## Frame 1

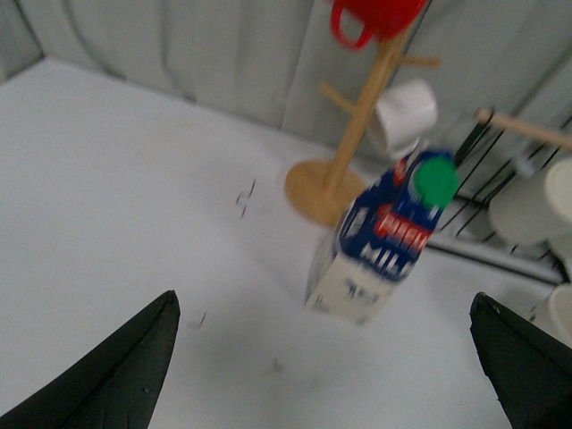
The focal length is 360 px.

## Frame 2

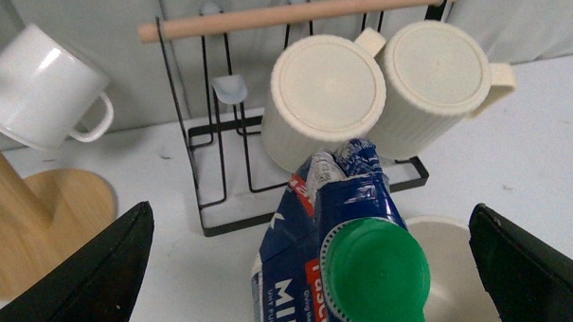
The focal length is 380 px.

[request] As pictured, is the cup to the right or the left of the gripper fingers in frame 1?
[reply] Right.
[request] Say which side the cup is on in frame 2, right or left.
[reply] Left.
